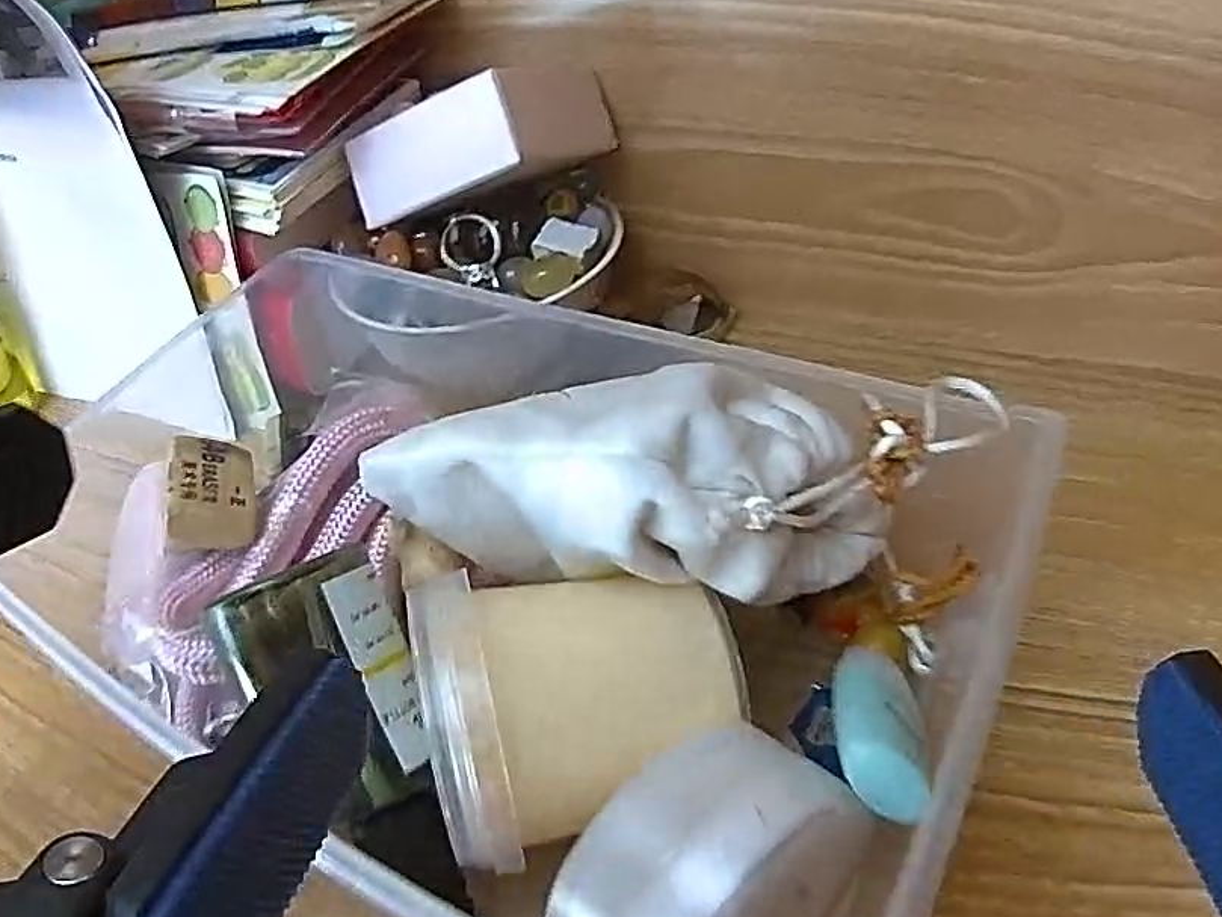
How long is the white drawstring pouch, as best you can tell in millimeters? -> 123
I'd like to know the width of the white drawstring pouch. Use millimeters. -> 40
